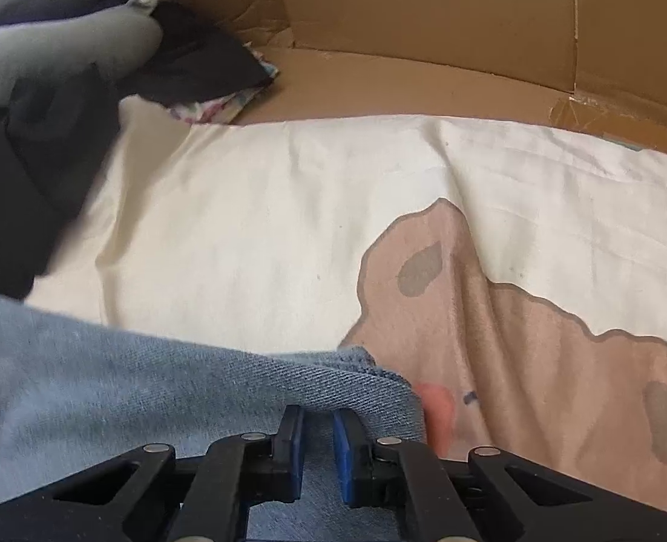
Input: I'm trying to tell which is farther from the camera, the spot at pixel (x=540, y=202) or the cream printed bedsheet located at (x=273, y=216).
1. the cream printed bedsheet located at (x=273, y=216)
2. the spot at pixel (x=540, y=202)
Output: 1
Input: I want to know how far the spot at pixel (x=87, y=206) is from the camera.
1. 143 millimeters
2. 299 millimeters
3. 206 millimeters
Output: 2
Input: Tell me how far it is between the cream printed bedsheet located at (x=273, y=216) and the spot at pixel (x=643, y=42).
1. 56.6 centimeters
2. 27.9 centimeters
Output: 2
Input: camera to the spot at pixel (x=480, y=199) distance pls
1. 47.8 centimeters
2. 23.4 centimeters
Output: 2
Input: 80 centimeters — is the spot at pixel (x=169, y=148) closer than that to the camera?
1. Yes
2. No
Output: 1
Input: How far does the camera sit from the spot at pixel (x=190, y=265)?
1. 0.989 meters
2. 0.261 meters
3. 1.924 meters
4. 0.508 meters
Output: 2
